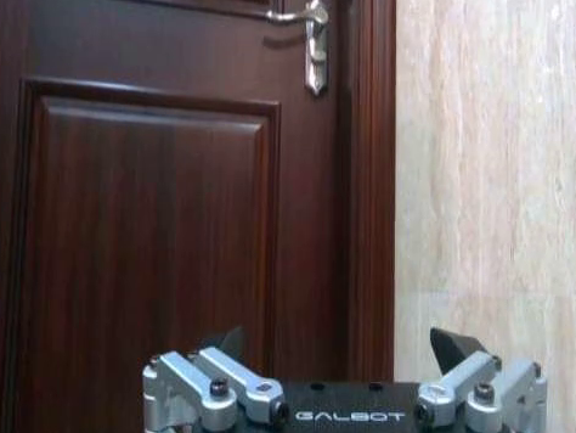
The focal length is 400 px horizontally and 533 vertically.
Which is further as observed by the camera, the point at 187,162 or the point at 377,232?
the point at 187,162

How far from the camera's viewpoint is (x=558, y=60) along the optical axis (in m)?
0.742

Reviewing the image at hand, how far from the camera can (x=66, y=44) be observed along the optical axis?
2.359ft

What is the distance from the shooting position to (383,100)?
0.671 metres

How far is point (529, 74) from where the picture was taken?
0.732 meters

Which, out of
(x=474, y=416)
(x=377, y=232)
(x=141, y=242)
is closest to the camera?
(x=474, y=416)

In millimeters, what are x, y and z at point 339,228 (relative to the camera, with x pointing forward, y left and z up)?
(736, -100, -16)

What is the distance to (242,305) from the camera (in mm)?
741

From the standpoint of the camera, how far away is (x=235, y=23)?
29.97 inches

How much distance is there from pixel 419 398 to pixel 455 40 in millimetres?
712

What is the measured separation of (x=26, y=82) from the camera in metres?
0.707

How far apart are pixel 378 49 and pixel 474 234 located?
12.02 inches

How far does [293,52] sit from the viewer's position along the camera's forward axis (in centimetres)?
77.2

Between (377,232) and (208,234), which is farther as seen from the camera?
(208,234)

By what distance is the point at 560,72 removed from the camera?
2.432 feet

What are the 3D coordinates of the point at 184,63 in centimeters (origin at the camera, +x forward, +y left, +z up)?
(74.5, 19.0, 21.2)

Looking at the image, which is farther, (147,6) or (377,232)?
(147,6)

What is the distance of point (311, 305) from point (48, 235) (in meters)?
0.467

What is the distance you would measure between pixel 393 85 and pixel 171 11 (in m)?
0.421

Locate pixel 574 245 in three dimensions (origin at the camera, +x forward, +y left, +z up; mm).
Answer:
(722, -557, -42)

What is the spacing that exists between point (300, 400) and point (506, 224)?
70.2 cm

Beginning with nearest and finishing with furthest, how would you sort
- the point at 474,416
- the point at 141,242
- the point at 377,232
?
the point at 474,416, the point at 377,232, the point at 141,242

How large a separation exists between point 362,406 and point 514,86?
2.508ft
